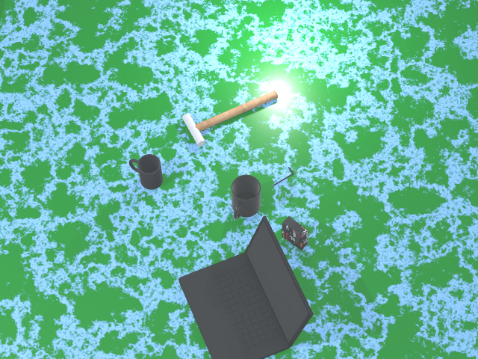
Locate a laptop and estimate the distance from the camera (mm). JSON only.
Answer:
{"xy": [248, 301], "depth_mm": 3045}

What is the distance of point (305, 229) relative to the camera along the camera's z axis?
306.8cm

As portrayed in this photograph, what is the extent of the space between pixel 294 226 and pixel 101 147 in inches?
26.12

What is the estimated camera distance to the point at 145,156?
3.187 m

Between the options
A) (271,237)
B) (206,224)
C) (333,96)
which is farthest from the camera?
(333,96)

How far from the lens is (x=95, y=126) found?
3343 millimetres

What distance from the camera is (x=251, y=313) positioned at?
9.934 feet

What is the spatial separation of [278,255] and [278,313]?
18.0 cm

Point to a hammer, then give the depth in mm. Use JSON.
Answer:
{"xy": [224, 116], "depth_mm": 3329}

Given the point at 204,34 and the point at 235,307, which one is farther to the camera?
the point at 204,34

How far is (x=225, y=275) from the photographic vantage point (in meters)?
3.084

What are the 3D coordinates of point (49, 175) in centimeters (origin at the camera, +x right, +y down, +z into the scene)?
(-56.8, -1.2, 326.2)

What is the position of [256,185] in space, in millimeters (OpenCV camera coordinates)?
(51, 18, 3159)

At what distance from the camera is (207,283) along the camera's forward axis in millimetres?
3073

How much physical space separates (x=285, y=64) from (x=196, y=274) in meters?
0.779

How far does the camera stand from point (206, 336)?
2.996m

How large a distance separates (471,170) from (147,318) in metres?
1.062

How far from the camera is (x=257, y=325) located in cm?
301.0

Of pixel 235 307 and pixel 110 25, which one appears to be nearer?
pixel 235 307
